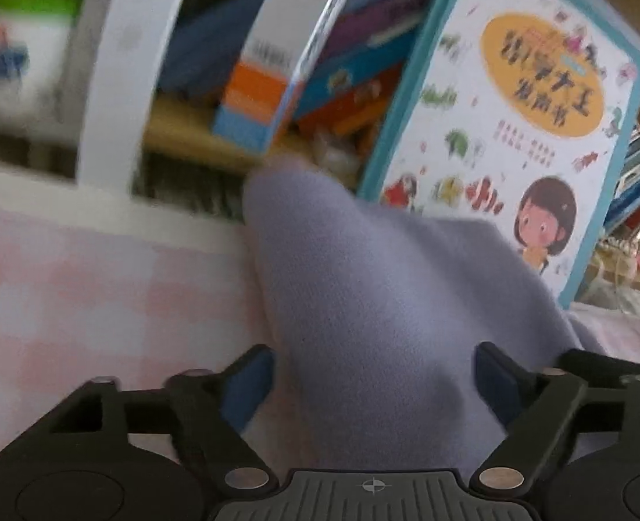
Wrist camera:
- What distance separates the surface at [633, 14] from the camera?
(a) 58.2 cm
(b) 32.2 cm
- (b)
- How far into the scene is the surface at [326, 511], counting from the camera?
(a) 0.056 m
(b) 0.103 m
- (a)
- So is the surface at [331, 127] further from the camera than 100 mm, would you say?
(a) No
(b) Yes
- (b)
